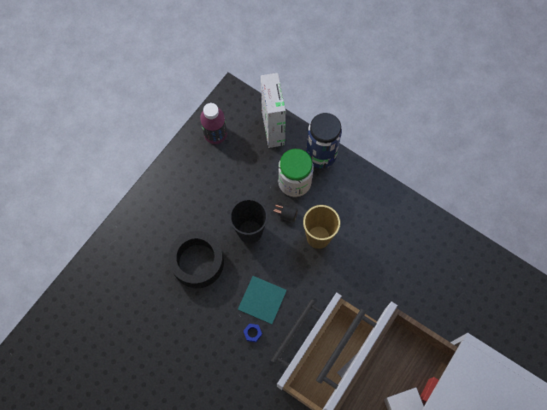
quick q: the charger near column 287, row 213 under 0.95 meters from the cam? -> no
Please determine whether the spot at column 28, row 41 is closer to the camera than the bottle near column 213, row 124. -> no
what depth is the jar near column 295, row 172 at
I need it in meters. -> 1.35
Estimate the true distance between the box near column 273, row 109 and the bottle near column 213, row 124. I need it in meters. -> 0.15
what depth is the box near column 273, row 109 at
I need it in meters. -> 1.33
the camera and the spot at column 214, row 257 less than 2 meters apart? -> yes
